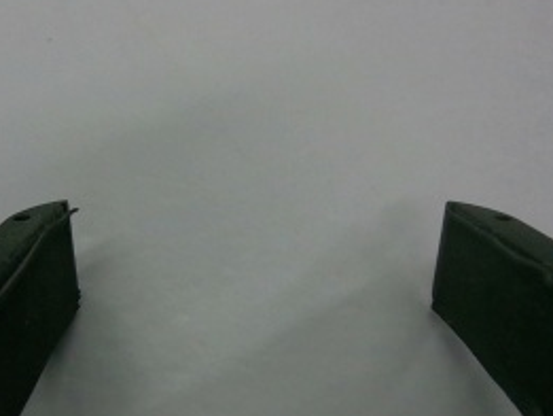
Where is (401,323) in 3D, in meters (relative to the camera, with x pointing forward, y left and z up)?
(0.109, -0.028, -0.026)

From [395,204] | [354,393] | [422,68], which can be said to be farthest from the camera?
[422,68]

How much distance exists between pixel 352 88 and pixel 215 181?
5.3 cm

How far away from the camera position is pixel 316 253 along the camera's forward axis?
0.113 m

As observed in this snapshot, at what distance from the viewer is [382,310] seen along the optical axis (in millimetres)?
109

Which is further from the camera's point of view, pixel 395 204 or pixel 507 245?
pixel 395 204

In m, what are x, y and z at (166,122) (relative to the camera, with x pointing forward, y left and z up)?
(0.123, 0.030, 0.024)

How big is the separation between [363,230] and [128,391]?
6.6 cm

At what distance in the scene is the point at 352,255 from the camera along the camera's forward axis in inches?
4.49

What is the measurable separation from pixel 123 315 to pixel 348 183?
0.214 feet

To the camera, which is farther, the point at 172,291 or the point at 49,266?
the point at 172,291

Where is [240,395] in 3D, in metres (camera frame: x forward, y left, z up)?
(0.095, 0.008, -0.038)

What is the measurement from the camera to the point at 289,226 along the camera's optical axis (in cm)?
11.5

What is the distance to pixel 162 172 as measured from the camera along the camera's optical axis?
11.5cm

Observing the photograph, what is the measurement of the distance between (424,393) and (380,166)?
0.186 ft

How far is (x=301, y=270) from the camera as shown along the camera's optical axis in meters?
0.110

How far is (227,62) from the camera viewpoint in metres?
0.137

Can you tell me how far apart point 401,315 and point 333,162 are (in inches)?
1.66

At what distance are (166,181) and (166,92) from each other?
0.030 m

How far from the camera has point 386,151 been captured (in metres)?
0.131

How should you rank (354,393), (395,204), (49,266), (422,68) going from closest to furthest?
(49,266) < (354,393) < (395,204) < (422,68)

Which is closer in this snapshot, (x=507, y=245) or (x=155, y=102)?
(x=507, y=245)

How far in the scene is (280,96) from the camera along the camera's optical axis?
13.4cm
